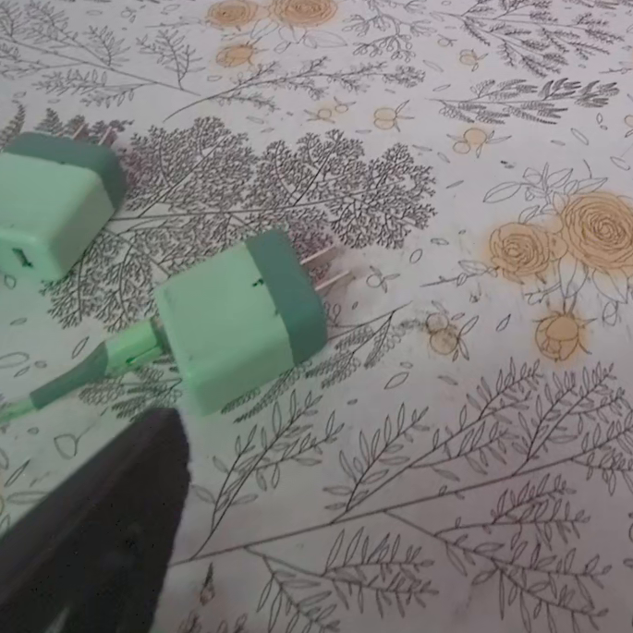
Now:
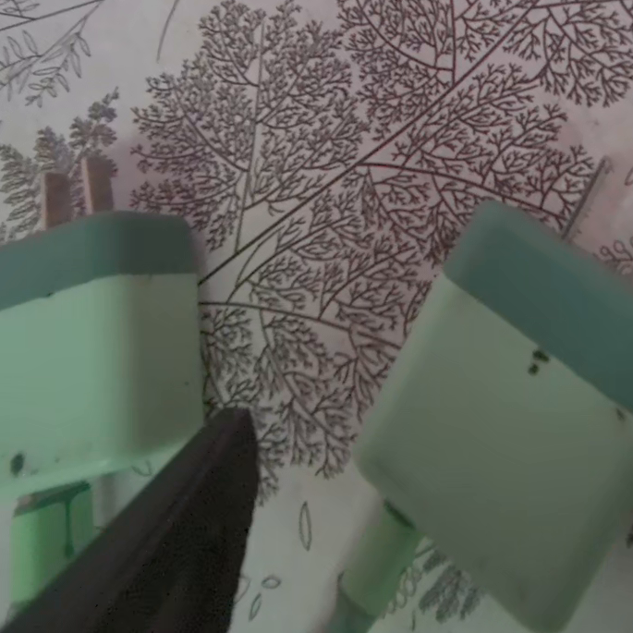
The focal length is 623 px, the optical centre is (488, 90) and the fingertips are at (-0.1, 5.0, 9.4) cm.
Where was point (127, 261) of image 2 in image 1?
[104, 174]
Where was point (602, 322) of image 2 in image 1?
[291, 284]
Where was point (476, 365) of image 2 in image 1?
[231, 276]
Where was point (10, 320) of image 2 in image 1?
[34, 163]
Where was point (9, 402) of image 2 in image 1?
[7, 190]
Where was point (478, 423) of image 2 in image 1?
[217, 296]
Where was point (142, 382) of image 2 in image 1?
[71, 226]
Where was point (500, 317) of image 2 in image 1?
[253, 264]
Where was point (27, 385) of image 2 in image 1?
[21, 191]
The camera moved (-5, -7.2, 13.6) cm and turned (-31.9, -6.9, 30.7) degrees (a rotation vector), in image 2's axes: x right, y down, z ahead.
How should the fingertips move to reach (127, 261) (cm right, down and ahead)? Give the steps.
Match in image 1: (104, 174)
Lens distortion: small
Without the rotation = (104, 174) rotated by (31.9, 6.9, -30.7) degrees = (200, -2)
Disparity in y = -2 - 261 = -263 px
Pixels from centre = -2 - 90 = -92 px
Depth = (focal length * move down - pixels from centre * move ahead) / disparity = (623 * (-7.2) - (-92) * 13.6) / (-263) = (-4485.6 - (-1251.2)) / (-263) = -3234.4 / (-263) = 12.3 cm
Right of the camera: about -7.2 cm
Down from the camera: about 3.2 cm
From the fingertips = (right, down, depth) - fingertips = (-7.2, 3.2, 12.3) - (-0.1, 5.0, 9.4) = (-7.1, -1.8, 2.9) cm
Between the fingers? no
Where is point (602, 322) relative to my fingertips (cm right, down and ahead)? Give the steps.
Match in image 1: (291, 284)
Lens distortion: small
Without the rotation = (291, 284) rotated by (31.9, 6.9, -30.7) degrees = (404, -7)
Disparity in y = -7 - 322 = -329 px
Pixels from centre = -7 - 90 = -97 px
Depth = (focal length * move down - pixels from centre * move ahead) / disparity = (623 * (-7.2) - (-97) * 13.6) / (-329) = (-4485.6 - (-1319.2)) / (-329) = -3166.4 / (-329) = 9.6 cm
Right of the camera: about 1.8 cm
Down from the camera: about 3.4 cm
From the fingertips = (right, down, depth) - fingertips = (1.8, 3.4, 9.6) - (-0.1, 5.0, 9.4) = (1.9, -1.6, 0.2) cm
Between the fingers? maybe
